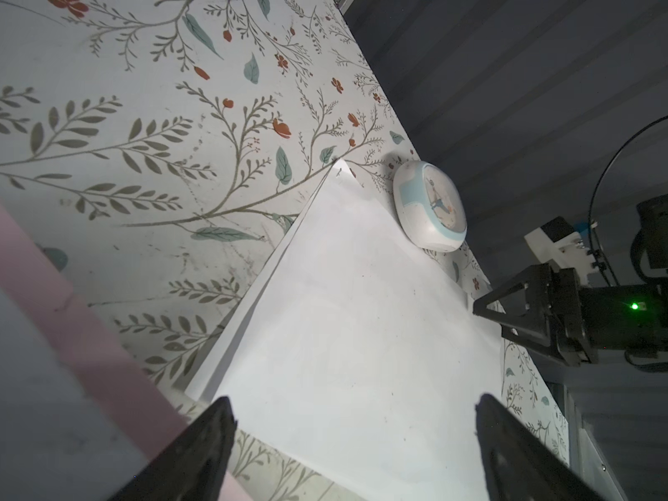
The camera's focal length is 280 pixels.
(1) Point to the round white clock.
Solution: column 430, row 212
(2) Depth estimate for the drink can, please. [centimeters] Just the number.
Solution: Can't see any drink can
